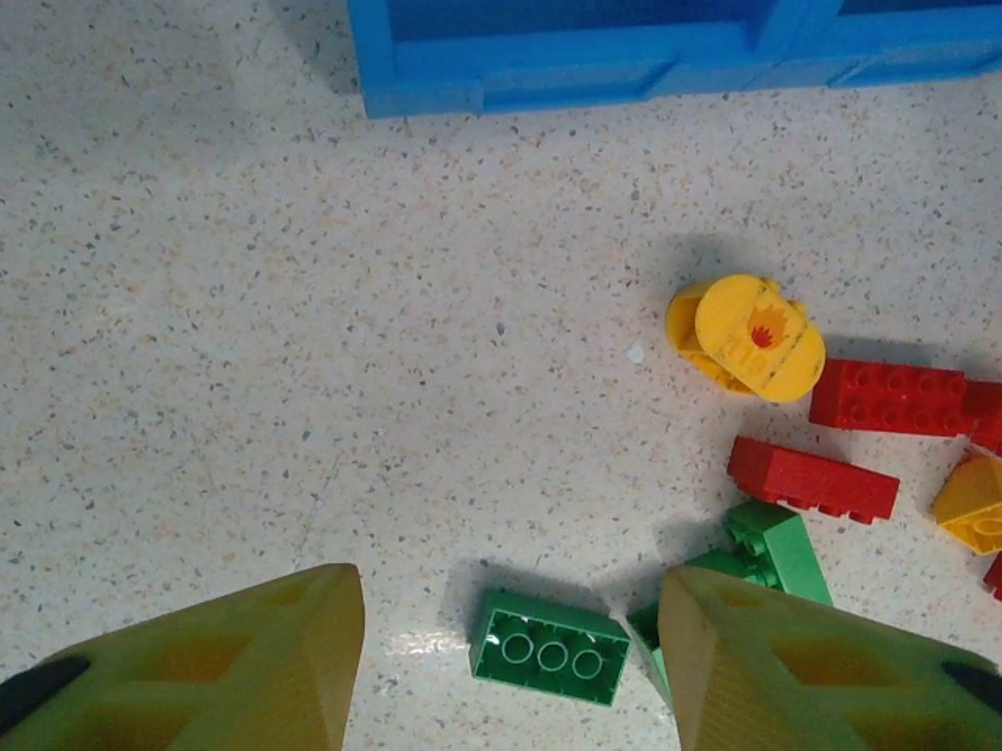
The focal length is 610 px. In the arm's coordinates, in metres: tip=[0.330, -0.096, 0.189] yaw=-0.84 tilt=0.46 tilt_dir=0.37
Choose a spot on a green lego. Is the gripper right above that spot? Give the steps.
Green lego: at (540, 645)
Going straight down, the gripper lands at: (441, 437)
Gap right in the image: about 0.040 m
Gap up in the image: about -0.087 m
Image right, in the arm's axes = (cos(yaw), sin(yaw)) = (cos(-0.84), sin(-0.84)) = (0.667, -0.745)
Image up, in the arm's axes = (-sin(yaw), cos(yaw)) = (0.745, 0.667)
Move = gap right * image right + gap up * image up = 0.040 * (0.667, -0.745) + (-0.087) * (0.745, 0.667) = (-0.038, -0.088) m
Goal = tip + move = (0.330, -0.096) + (-0.038, -0.088) = (0.292, -0.184) m
Length of the move = sqrt((-0.038)^2 + (-0.088)^2) = 0.096 m
Lined up (within 0.02 m)? 0.096 >= 0.02, so no
